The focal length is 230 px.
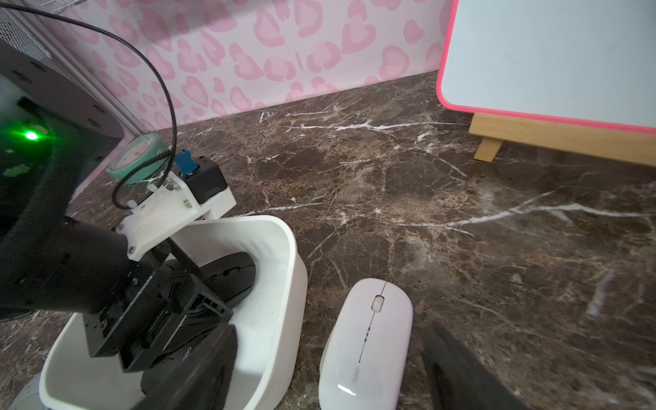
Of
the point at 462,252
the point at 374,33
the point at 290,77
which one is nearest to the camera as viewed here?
the point at 462,252

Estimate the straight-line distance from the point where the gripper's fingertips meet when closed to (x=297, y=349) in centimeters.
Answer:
13.3

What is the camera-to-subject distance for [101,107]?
137 millimetres

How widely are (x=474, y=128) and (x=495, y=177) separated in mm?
59

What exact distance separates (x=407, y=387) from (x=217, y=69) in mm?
649

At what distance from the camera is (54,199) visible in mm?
132

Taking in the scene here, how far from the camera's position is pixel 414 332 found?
0.642ft

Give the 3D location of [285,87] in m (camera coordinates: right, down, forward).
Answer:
(-0.095, -0.260, 0.542)

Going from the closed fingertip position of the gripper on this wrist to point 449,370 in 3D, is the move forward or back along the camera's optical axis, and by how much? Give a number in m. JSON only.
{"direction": "back", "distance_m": 0.019}

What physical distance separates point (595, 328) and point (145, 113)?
0.96 m

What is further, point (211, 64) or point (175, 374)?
point (211, 64)

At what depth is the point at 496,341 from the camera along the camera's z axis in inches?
6.96

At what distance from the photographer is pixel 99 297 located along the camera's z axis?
0.555 ft

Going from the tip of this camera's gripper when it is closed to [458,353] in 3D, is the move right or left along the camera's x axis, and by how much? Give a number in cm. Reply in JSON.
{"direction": "right", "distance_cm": 4.2}

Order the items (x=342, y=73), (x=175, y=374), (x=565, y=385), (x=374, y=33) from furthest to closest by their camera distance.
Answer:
(x=342, y=73), (x=374, y=33), (x=565, y=385), (x=175, y=374)

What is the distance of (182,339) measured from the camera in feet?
0.70

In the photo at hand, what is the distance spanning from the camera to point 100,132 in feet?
0.43

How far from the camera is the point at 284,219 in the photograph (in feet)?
1.04

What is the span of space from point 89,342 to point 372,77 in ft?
1.77

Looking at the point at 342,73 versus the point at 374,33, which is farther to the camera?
the point at 342,73

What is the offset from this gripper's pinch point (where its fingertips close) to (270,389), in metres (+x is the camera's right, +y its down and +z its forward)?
(-0.038, 0.066, 0.061)

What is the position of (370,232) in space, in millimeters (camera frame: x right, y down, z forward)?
(52, 29, 265)

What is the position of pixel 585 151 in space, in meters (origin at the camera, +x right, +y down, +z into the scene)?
(0.219, -0.043, 0.193)

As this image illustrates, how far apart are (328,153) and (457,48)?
0.20m

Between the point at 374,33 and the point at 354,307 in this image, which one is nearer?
the point at 354,307

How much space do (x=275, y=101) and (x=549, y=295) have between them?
58.2 centimetres

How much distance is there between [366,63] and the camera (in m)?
0.47
